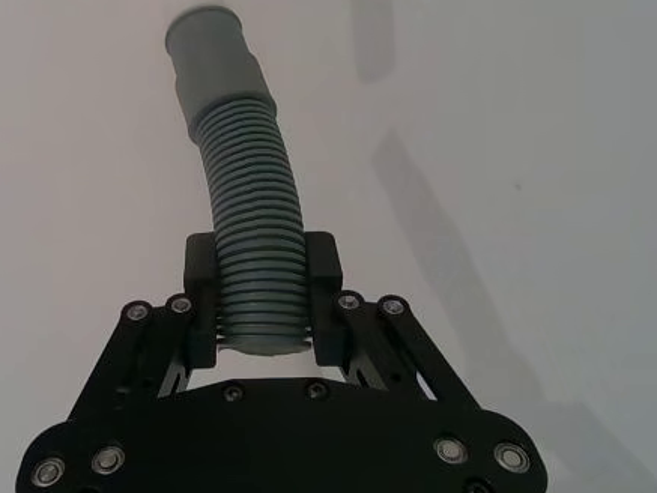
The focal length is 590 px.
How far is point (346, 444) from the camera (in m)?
0.099
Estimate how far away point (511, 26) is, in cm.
20.7
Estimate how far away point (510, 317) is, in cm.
21.5
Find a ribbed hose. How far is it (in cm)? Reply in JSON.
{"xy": [256, 214], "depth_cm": 16.2}
